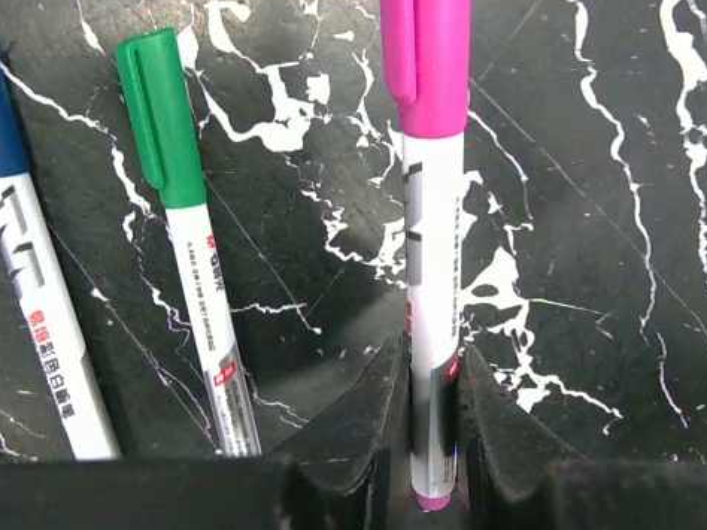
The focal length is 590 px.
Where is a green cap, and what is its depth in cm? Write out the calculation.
Position in the image: (148, 57)
Opposite edges: (143, 34), (179, 206)
Size in the image = sqrt((179 - 143)^2 + (206 - 34)^2) = 176 px
Real size: about 3.9 cm
Distance = focal length * real size / size in the image = 590 * 3.9 / 176 = 13.1 cm
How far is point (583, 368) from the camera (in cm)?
22.1
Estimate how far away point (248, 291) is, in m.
0.17
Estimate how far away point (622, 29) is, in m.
0.18
